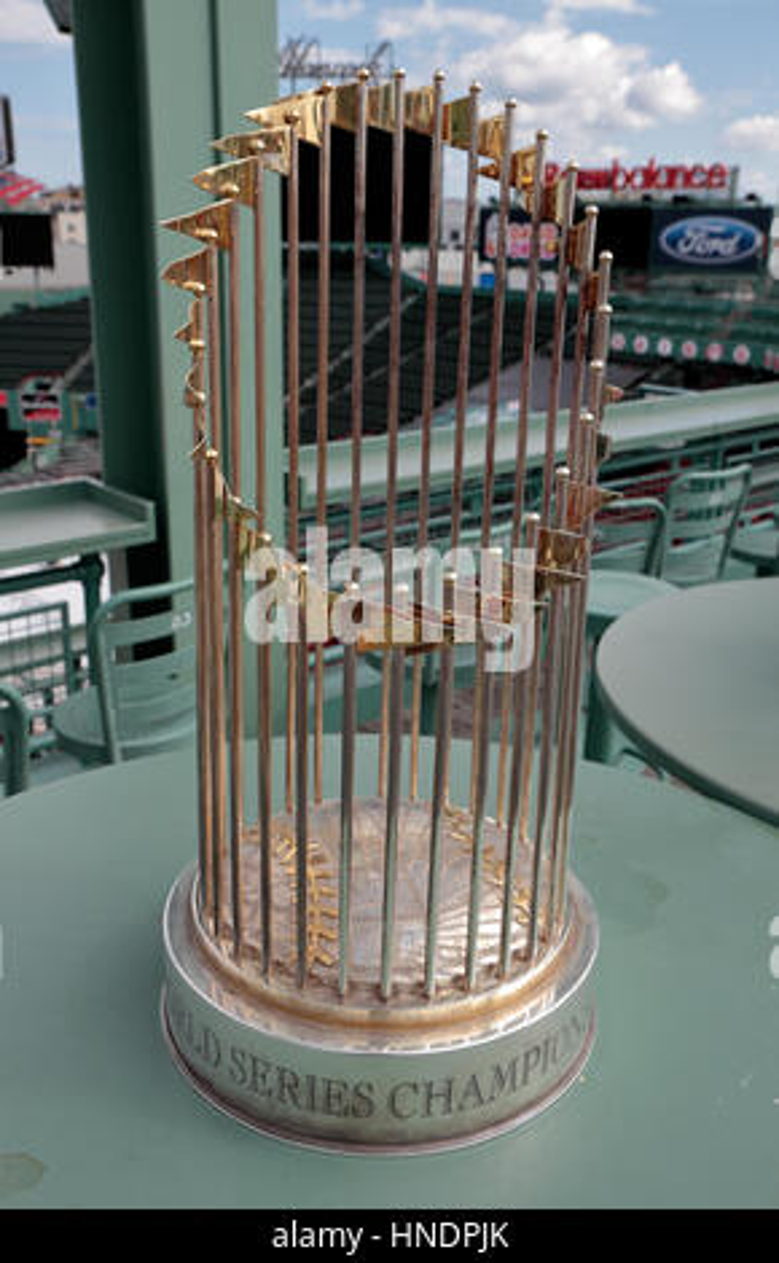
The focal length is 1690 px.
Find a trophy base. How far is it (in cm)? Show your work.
Position in the image: (377, 1046)
Edges: (167, 1035), (586, 1052)
Size in pixels = sqrt((586 - 167)^2 + (1052 - 1035)^2) = 419 px
Real size ≈ 25.5 cm
Depth = focal length * real size / size in pixels = 1690 * 25.5 / 419 = 102.9 cm
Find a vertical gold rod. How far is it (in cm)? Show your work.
Position in the image: (264, 654)
Edges: (256, 170), (264, 968)
Size in pixels = sqrt((264 - 256)^2 + (968 - 170)^2) = 798 px
Real size ≈ 48.4 cm
Depth = focal length * real size / size in pixels = 1690 * 48.4 / 798 = 102.5 cm
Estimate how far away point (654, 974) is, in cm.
113.0
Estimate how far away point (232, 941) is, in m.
1.08
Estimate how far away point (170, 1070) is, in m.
1.06
